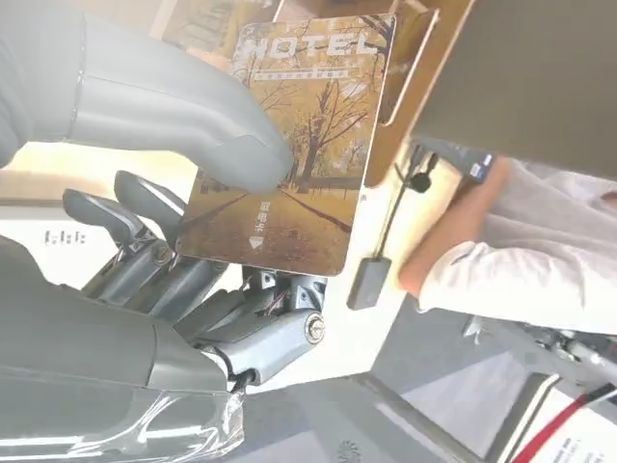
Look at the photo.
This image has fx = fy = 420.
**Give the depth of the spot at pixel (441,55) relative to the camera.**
21.5 cm

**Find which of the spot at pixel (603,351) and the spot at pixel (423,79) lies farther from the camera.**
the spot at pixel (603,351)

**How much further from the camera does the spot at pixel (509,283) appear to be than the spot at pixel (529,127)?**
17.5 cm

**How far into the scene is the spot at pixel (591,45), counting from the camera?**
30.1 cm

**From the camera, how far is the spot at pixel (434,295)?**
53.3 cm

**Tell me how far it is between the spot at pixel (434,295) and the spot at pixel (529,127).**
26.2 cm

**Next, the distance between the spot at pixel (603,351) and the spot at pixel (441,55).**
183.0 cm

